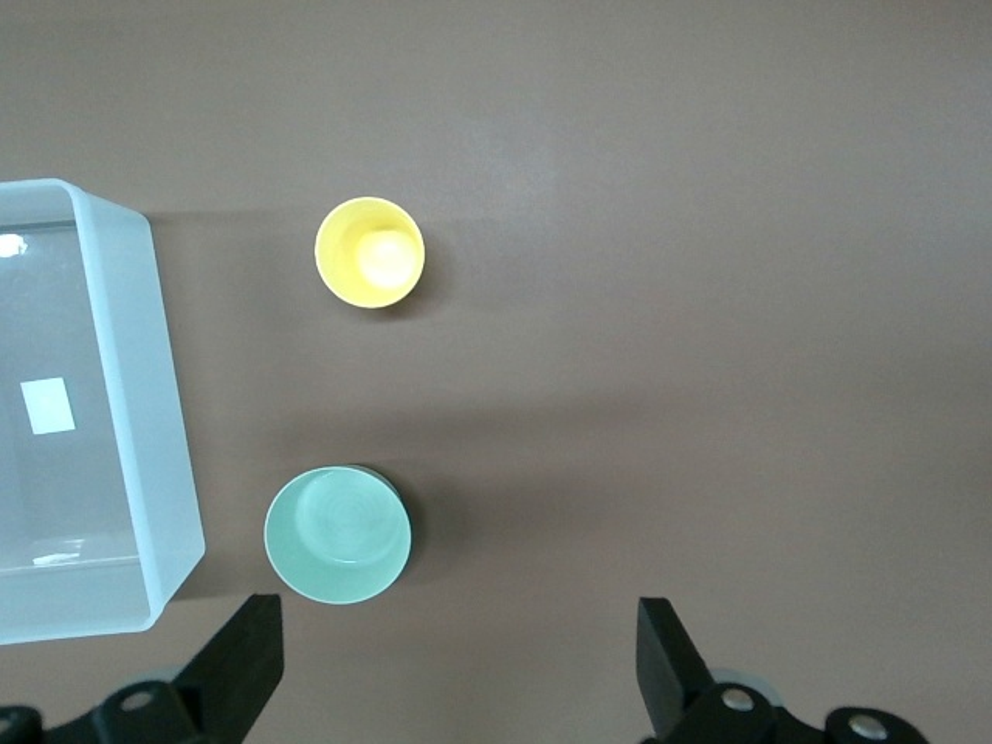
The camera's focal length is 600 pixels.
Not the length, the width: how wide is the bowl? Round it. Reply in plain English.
The real-world width of the bowl is close to 12 cm.
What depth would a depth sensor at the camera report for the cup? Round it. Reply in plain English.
The z-distance from the camera to the cup is 49 cm.
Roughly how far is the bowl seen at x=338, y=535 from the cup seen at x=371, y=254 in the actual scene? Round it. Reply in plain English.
distance from the bowl to the cup is roughly 24 cm
